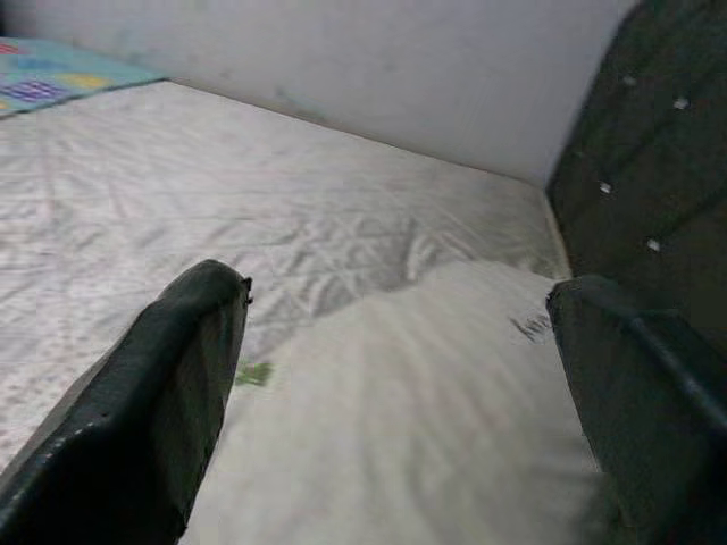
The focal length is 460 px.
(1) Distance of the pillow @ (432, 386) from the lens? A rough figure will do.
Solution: approximately 37 cm
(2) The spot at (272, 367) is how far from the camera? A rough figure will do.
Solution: approximately 39 cm
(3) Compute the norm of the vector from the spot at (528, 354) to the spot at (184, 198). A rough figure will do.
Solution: approximately 70 cm
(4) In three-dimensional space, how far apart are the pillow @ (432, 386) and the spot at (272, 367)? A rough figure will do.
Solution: approximately 14 cm
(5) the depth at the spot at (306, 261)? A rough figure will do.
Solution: approximately 78 cm
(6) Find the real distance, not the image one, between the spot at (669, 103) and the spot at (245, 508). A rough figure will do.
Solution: approximately 84 cm
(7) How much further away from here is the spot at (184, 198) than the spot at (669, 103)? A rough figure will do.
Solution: approximately 12 cm
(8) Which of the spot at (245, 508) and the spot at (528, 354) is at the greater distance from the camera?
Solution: the spot at (528, 354)
